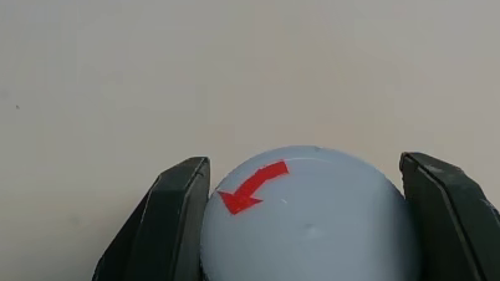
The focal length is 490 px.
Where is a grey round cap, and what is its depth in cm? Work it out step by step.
Location: (312, 259)
Endpoints: (205, 278), (413, 226)
Apparent size = sqrt((413 - 205)^2 + (278 - 226)^2) = 214 px
Physical size: about 4.7 cm
Distance = focal length * physical size / apparent size = 490 * 4.7 / 214 = 10.8 cm
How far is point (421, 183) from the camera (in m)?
0.109
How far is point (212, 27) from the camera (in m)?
0.223
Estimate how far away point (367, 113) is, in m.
0.177
